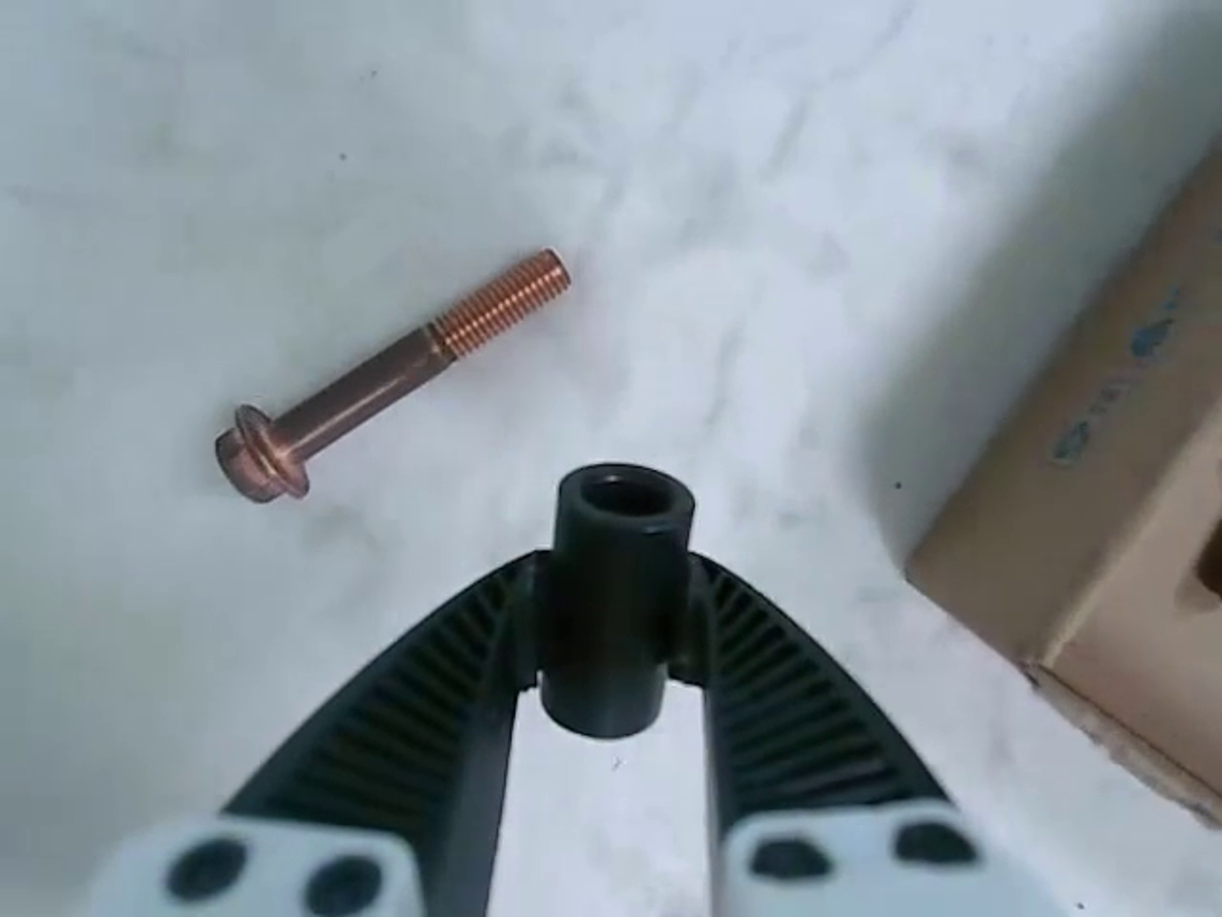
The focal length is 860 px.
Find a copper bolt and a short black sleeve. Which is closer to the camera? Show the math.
Copper bolt: pixel (392, 375), depth: about 16.1 cm
Short black sleeve: pixel (621, 633), depth: about 12.3 cm
Compare the depths: 12.3 < 16.1
Closer to the camera: short black sleeve
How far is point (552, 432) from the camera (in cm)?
17.5
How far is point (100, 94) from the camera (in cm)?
16.3
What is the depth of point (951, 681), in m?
0.186
